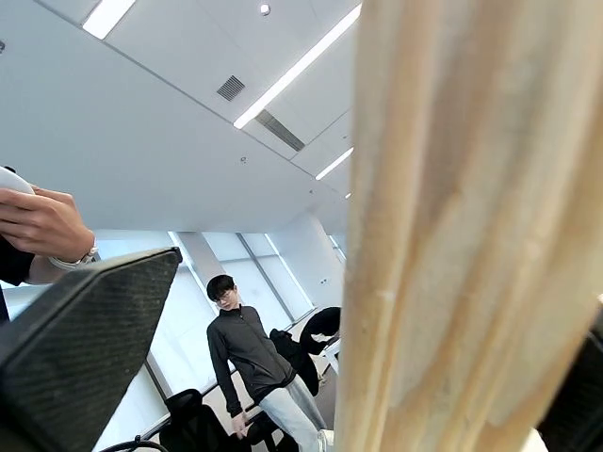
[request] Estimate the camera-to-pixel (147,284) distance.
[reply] Its depth is about 7.8 cm.
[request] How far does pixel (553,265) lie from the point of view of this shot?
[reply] Depth: 6.1 cm.
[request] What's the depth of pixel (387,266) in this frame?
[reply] Around 7.3 cm.
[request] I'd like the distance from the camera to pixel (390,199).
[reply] It's about 7.4 cm away.
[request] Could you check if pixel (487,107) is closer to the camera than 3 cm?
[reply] No
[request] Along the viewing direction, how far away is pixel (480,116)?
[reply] 6.9 cm.
